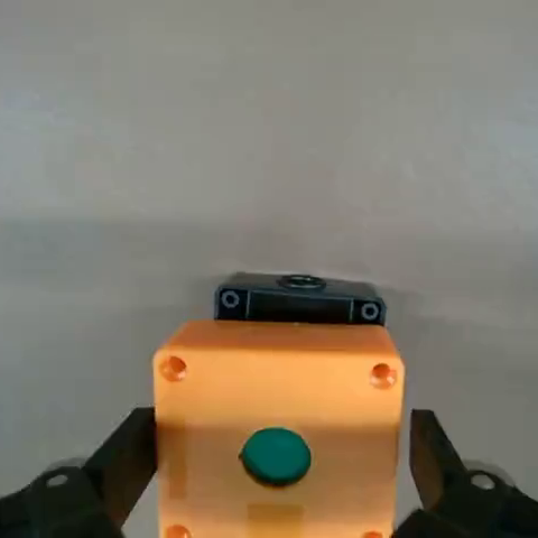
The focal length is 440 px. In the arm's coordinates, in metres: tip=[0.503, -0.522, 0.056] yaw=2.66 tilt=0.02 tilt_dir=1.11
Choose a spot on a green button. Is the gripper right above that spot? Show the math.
Green button: pixel (275, 454)
Going straight down, the gripper lands at: (287, 416)
Offset right in the picture ≈ -0.003 m
Offset up in the picture ≈ 0.001 m
Picture right, in the arm's axes = (cos(yaw), sin(yaw)) = (cos(2.66), sin(2.66)) = (-0.886, 0.463)
Picture up, in the arm's axes = (-sin(yaw), cos(yaw)) = (-0.463, -0.886)
Move = offset right × picture right + offset up × picture up = -0.003 × (-0.886, 0.463) + 0.001 × (-0.463, -0.886) = (0.002, -0.002) m
Goal = tip + move = (0.503, -0.522) + (0.002, -0.002) = (0.505, -0.524) m
Length of the move = √(0.002² + (-0.002)²) = 0.003 m
Lined up (within 0.02 m)? 0.003 < 0.02, so yes
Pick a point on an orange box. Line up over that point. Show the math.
Orange box: pixel (232, 380)
Going straight down, the gripper lands at: (287, 416)
Offset right in the picture ≈ -0.014 m
Offset up in the picture ≈ 0.023 m
Picture right, in the arm's axes = (cos(yaw), sin(yaw)) = (cos(2.66), sin(2.66)) = (-0.886, 0.463)
Picture up, in the arm's axes = (-sin(yaw), cos(yaw)) = (-0.463, -0.886)
Move = offset right × picture right + offset up × picture up = -0.014 × (-0.886, 0.463) + 0.023 × (-0.463, -0.886) = (0.002, -0.027) m
Goal = tip + move = (0.503, -0.522) + (0.002, -0.027) = (0.505, -0.549) m
Length of the move = √(0.002² + (-0.027)²) = 0.027 m
Lined up before the move (within 0.02 m)? 0.027 ≥ 0.02, so no
